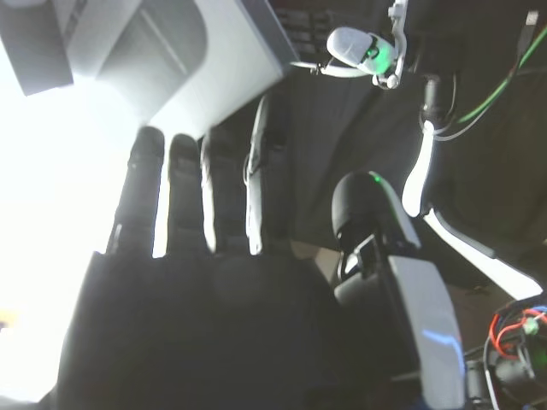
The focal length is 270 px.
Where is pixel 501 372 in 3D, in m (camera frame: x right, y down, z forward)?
(0.238, 0.161, 0.269)

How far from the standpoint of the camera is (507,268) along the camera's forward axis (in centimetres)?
37.6

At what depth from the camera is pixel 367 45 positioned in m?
0.297

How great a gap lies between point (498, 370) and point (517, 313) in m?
0.064

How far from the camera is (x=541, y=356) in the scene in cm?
23.8

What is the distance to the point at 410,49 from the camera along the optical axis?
1.215 feet

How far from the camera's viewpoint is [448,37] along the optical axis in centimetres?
37.3

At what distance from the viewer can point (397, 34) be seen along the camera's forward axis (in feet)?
1.188

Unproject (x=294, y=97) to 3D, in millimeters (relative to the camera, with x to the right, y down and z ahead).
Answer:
(55, -344, 759)

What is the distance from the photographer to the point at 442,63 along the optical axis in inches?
15.26

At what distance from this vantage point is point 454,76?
0.406 m

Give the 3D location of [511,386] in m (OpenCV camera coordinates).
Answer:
(0.242, 0.170, 0.259)

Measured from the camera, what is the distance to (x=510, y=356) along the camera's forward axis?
259 millimetres
